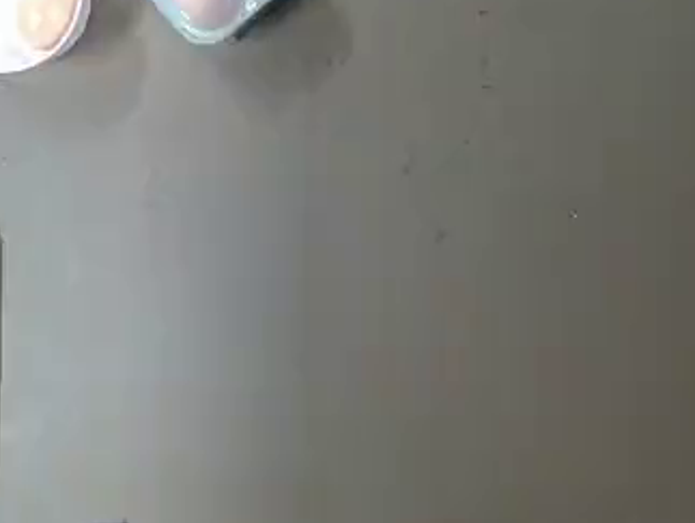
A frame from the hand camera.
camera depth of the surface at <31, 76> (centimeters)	65
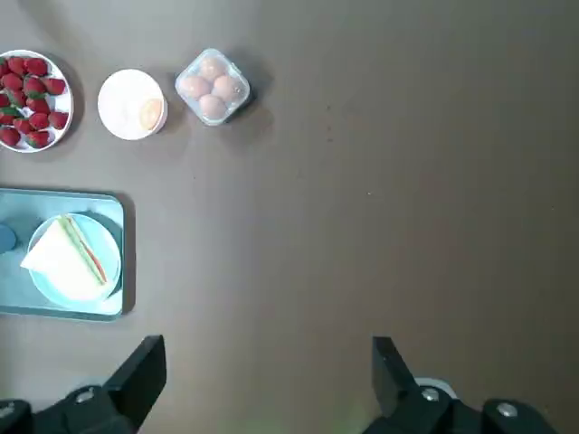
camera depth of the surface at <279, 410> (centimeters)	69
